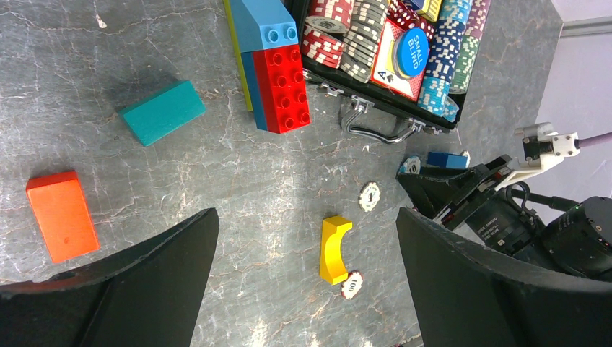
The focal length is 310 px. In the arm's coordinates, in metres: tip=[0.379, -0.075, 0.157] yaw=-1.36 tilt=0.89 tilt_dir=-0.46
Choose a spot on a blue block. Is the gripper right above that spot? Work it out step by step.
Blue block: at (154, 117)
Where the gripper would land: (201, 165)
Offset right in the image ≈ -0.038 m
Offset up in the image ≈ 0.042 m
Image right, in the arm's axes = (cos(yaw), sin(yaw)) = (cos(-1.36), sin(-1.36)) = (0.209, -0.978)
Image up, in the arm's axes = (-sin(yaw), cos(yaw)) = (0.978, 0.209)
Move = offset right × image right + offset up × image up = -0.038 × (0.209, -0.978) + 0.042 × (0.978, 0.209) = (0.033, 0.046) m
Goal = tip + move = (0.379, -0.075) + (0.033, 0.046) = (0.412, -0.029) m
Distance to move = √(0.033² + 0.046²) = 0.057 m
Lined up (within 0.02 m)? 0.057 ≥ 0.02, so no
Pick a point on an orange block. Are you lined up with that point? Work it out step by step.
Orange block: at (56, 196)
Where the gripper would land: (201, 165)
Offset right in the image ≈ -0.097 m
Offset up in the image ≈ -0.004 m
Image right, in the arm's axes = (cos(yaw), sin(yaw)) = (cos(-1.36), sin(-1.36)) = (0.209, -0.978)
Image up, in the arm's axes = (-sin(yaw), cos(yaw)) = (0.978, 0.209)
Move = offset right × image right + offset up × image up = -0.097 × (0.209, -0.978) + (-0.004) × (0.978, 0.209) = (-0.024, 0.094) m
Goal = tip + move = (0.379, -0.075) + (-0.024, 0.094) = (0.355, 0.019) m
Distance to move = √((-0.024)² + 0.094²) = 0.097 m
Lined up (within 0.02 m)? 0.097 ≥ 0.02, so no
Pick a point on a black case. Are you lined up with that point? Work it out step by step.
Black case: at (394, 104)
Where the gripper would land: (201, 165)
Offset right in the image ≈ 0.213 m
Offset up in the image ≈ 0.049 m
Image right, in the arm's axes = (cos(yaw), sin(yaw)) = (cos(-1.36), sin(-1.36)) = (0.209, -0.978)
Image up, in the arm's axes = (-sin(yaw), cos(yaw)) = (0.978, 0.209)
Move = offset right × image right + offset up × image up = 0.213 × (0.209, -0.978) + 0.049 × (0.978, 0.209) = (0.092, -0.198) m
Goal = tip + move = (0.379, -0.075) + (0.092, -0.198) = (0.471, -0.273) m
Distance to move = √(0.092² + (-0.198)²) = 0.218 m
Lined up (within 0.02 m)? 0.218 ≥ 0.02, so no
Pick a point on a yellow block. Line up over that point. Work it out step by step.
Yellow block: at (336, 225)
Where the gripper would land: (201, 165)
Offset right in the image ≈ 0.140 m
Offset up in the image ≈ -0.084 m
Image right, in the arm's axes = (cos(yaw), sin(yaw)) = (cos(-1.36), sin(-1.36)) = (0.209, -0.978)
Image up, in the arm's axes = (-sin(yaw), cos(yaw)) = (0.978, 0.209)
Move = offset right × image right + offset up × image up = 0.140 × (0.209, -0.978) + (-0.084) × (0.978, 0.209) = (-0.053, -0.154) m
Goal = tip + move = (0.379, -0.075) + (-0.053, -0.154) = (0.326, -0.229) m
Distance to move = √((-0.053)² + (-0.154)²) = 0.163 m
Lined up before the move (within 0.02 m)? 0.163 ≥ 0.02, so no
